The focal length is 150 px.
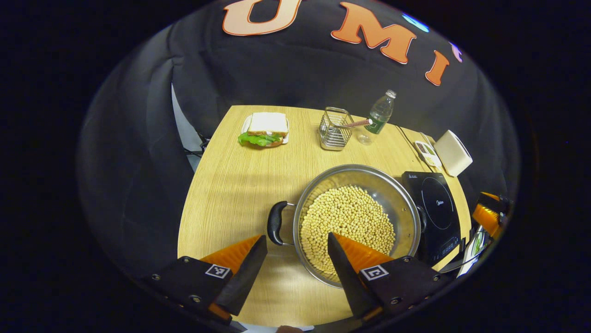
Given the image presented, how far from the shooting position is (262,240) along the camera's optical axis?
131 millimetres

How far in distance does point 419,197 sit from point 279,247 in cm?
35.5

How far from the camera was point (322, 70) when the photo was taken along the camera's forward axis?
0.385m

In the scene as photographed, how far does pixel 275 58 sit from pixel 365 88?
34.8cm

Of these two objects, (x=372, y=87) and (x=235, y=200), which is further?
(x=372, y=87)

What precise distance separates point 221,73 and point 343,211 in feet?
1.968

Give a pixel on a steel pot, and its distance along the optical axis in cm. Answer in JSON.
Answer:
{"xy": [369, 178], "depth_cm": 28.6}

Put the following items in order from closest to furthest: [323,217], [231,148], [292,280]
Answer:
[292,280] < [323,217] < [231,148]

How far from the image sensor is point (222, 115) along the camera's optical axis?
1.730ft

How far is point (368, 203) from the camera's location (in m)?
0.291

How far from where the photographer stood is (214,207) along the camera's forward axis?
26.1 cm

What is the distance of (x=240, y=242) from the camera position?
0.392 feet

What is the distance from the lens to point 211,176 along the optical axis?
12.01 inches

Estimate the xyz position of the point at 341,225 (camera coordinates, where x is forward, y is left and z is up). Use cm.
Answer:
(26.0, -9.2, -12.7)

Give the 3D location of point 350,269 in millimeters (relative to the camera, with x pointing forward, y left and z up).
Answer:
(76, -39, -81)

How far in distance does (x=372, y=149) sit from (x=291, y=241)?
0.387 metres

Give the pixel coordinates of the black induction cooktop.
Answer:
(436, 212)

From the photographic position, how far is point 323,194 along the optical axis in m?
0.295

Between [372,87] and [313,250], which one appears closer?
[313,250]

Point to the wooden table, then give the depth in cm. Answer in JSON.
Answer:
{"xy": [231, 185], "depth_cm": 29.9}
